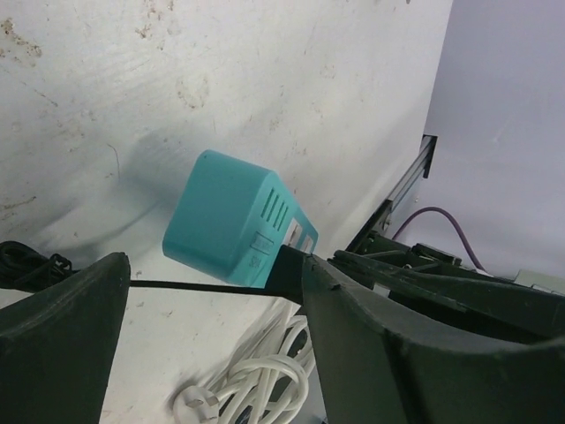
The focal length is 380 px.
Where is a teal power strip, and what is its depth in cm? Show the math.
Location: (238, 216)
Opposite edges: (222, 280), (269, 171)
Span in pixels = √((269 - 222)² + (280 - 171)²) = 119 px
Physical span ≈ 4.7 cm
Depth = focal length · physical span / span in pixels = 380 · 4.7 / 119 = 15.0 cm
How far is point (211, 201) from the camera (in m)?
0.151
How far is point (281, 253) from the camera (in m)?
0.186
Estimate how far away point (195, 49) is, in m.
0.192
